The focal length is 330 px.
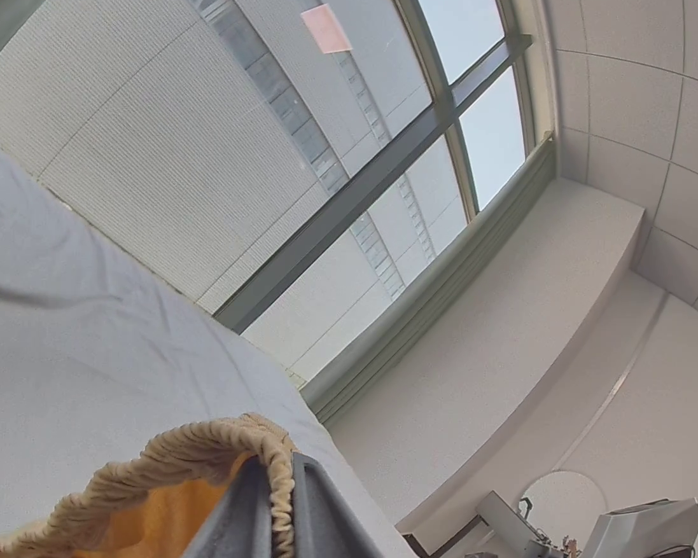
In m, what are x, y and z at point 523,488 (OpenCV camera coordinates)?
(1.309, 1.446, 2.032)

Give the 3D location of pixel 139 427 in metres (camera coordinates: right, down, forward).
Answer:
(-0.301, 0.224, 0.394)

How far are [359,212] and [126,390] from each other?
4.247 ft

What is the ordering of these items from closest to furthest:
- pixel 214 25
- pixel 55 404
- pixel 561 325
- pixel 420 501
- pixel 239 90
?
pixel 55 404 → pixel 214 25 → pixel 239 90 → pixel 420 501 → pixel 561 325

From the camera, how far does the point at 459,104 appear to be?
5.464 feet

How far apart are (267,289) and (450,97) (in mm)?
1428

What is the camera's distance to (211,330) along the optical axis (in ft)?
3.561

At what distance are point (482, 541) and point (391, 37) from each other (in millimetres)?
3062

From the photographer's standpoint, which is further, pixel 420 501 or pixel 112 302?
pixel 420 501

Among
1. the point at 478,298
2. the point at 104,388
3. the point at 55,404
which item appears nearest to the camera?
the point at 55,404

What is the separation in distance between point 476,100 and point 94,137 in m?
2.011

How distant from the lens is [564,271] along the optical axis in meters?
2.129

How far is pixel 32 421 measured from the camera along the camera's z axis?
0.229 meters

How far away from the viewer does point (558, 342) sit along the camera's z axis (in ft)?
6.249

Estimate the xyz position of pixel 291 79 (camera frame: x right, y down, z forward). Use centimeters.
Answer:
(-20.1, -80.4, 119.1)

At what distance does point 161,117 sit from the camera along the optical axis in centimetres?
94.1

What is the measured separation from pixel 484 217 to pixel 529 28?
133.1 cm

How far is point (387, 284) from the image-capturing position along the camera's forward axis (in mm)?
2006

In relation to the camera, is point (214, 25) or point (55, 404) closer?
point (55, 404)

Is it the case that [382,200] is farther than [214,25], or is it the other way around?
[382,200]

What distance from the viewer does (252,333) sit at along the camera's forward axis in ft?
4.998

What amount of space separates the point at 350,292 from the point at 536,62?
205.1 centimetres

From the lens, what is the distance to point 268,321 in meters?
1.552
